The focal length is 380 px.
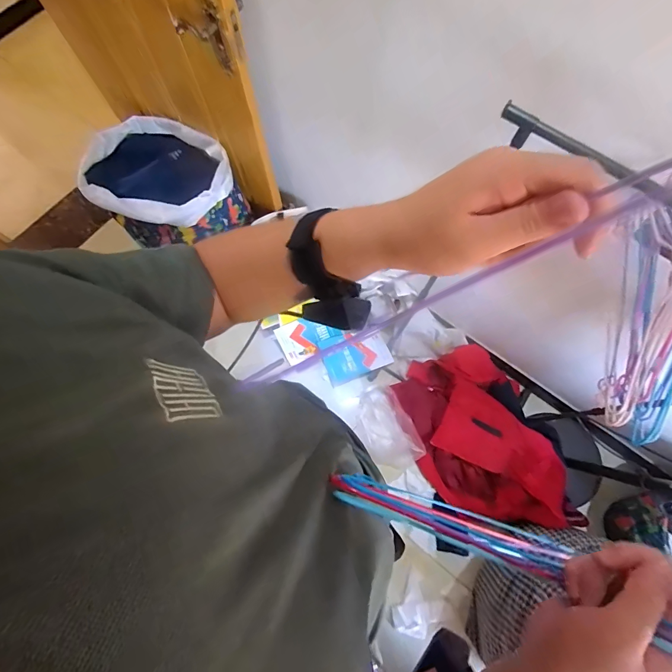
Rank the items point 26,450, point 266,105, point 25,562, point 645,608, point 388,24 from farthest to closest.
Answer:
1. point 266,105
2. point 388,24
3. point 645,608
4. point 26,450
5. point 25,562

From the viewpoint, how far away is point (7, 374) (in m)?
0.190

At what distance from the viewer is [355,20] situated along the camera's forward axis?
115.7 centimetres

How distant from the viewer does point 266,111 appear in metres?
1.441

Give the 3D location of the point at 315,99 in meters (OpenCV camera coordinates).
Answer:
(-0.078, -0.896, 1.423)

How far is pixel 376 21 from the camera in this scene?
1.165 metres

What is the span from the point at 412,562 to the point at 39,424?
1539 mm

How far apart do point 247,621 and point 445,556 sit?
4.795ft

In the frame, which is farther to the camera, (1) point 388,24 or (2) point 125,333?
(1) point 388,24

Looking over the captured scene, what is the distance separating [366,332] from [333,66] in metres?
0.961

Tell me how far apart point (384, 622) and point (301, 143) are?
6.102ft

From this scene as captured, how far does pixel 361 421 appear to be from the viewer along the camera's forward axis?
4.900 feet

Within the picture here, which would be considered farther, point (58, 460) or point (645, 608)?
point (645, 608)

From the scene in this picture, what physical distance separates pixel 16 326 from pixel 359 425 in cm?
136.9

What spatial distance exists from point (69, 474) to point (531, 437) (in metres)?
1.402

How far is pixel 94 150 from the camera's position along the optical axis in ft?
4.306

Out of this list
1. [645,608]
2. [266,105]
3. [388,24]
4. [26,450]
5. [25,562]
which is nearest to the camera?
[25,562]

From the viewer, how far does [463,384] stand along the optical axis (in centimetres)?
146.8

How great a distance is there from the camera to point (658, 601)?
9.79 inches

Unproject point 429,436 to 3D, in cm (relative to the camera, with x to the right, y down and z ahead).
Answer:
(35.8, 38.6, 144.1)

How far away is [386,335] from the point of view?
61.53 inches

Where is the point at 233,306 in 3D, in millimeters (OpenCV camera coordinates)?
(-113, -33, 413)

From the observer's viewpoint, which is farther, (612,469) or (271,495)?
(612,469)
